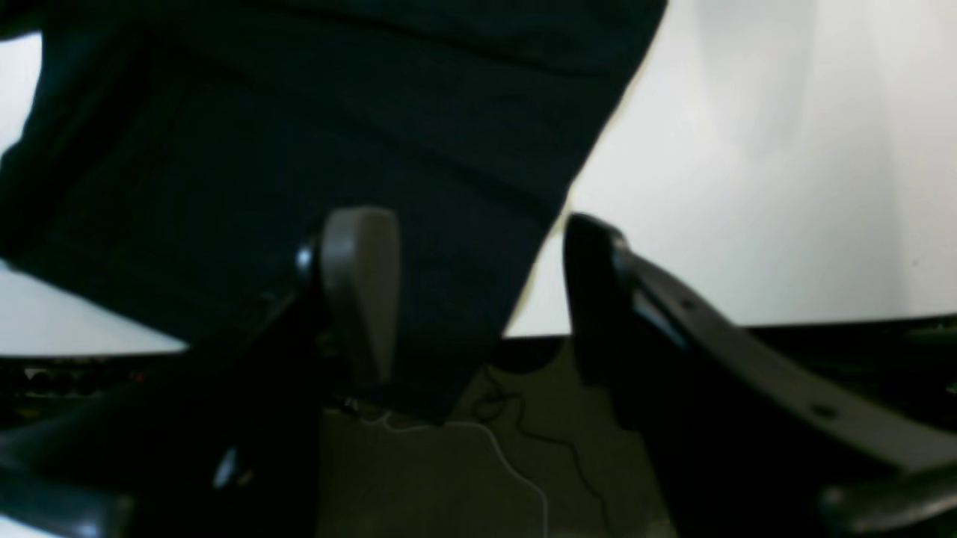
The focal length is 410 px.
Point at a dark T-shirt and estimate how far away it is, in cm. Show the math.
Position in the image: (237, 116)
Edges: (43, 46), (557, 214)
Size in pixels = √((557 − 43)² + (214 − 46)²) = 541 px
Real size ≈ 21.8 cm
Distance from the camera = focal length × real size / size in pixels = 410 × 21.8 / 541 = 16.5 cm
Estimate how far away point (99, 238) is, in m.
0.149
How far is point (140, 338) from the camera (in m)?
0.148
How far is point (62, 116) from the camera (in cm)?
15.0
